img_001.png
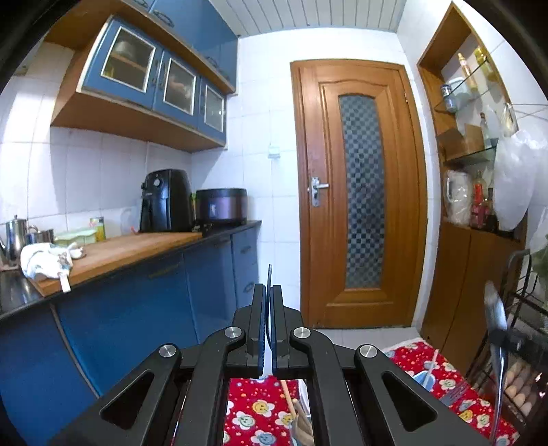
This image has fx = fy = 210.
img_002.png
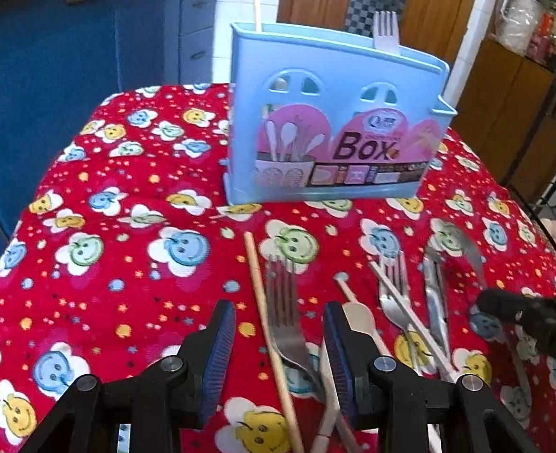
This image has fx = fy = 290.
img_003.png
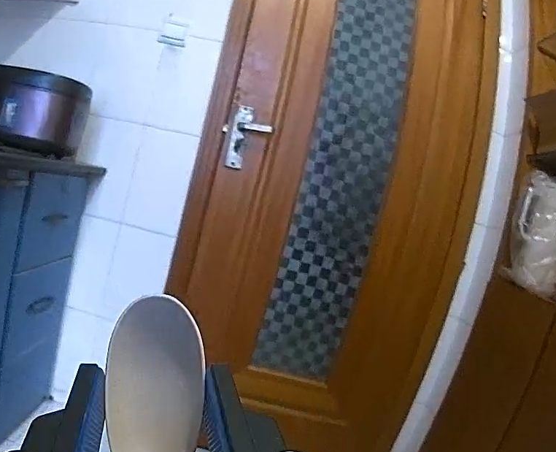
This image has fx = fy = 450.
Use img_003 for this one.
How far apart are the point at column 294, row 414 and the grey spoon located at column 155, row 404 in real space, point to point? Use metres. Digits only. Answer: 1.33
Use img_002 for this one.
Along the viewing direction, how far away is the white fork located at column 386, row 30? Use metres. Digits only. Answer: 0.20
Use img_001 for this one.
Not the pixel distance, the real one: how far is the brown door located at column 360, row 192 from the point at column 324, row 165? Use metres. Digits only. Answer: 0.28
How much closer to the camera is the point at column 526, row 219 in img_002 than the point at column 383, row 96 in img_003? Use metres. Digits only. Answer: 1.00
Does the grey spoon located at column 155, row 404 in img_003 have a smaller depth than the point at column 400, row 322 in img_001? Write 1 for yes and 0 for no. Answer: 1
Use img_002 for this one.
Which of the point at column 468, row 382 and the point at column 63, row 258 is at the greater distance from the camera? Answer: point at column 63, row 258
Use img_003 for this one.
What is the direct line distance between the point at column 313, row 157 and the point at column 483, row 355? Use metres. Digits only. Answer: 0.73
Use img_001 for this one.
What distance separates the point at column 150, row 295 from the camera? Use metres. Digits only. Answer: 0.50
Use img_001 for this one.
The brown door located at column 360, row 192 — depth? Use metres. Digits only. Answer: 1.20
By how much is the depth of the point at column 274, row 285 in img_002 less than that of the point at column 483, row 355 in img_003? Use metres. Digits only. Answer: 0.94
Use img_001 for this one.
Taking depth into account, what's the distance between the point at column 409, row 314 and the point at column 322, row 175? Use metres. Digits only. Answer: 1.16
